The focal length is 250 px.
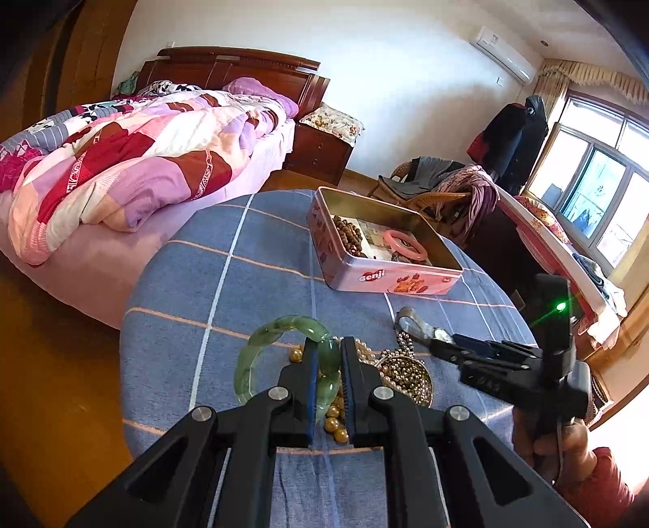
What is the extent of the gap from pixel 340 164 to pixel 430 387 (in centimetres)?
213.0

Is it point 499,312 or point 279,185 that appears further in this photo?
point 279,185

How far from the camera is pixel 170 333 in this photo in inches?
6.06

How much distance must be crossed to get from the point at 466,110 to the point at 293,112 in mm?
1757

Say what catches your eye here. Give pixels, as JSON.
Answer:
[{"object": "green bangle", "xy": [324, 361]}]

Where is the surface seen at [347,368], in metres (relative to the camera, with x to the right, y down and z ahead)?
(0.008, 0.033, 0.090)

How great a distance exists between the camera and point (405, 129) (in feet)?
6.775

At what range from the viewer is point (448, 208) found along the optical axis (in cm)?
116.7

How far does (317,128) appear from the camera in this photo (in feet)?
5.889

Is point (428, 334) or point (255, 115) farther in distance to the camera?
point (255, 115)

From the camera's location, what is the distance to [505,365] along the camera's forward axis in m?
0.157

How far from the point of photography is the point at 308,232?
0.324 metres

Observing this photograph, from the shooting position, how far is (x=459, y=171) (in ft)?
3.569

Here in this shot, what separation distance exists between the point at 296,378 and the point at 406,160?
2.679m

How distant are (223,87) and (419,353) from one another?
2296 mm

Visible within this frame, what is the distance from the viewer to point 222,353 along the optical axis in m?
0.163

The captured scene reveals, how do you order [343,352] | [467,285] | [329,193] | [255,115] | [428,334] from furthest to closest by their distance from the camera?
1. [255,115]
2. [467,285]
3. [329,193]
4. [428,334]
5. [343,352]

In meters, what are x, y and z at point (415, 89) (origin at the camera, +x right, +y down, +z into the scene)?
(0.844, -1.825, 1.770)
